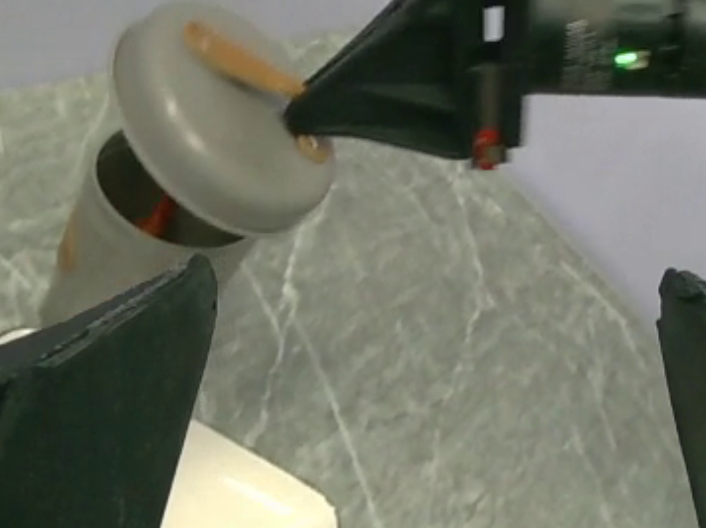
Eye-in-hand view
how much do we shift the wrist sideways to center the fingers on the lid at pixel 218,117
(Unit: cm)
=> 9.3 centimetres left
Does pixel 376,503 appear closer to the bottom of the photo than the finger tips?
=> yes
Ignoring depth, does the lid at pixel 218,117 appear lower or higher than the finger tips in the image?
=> higher
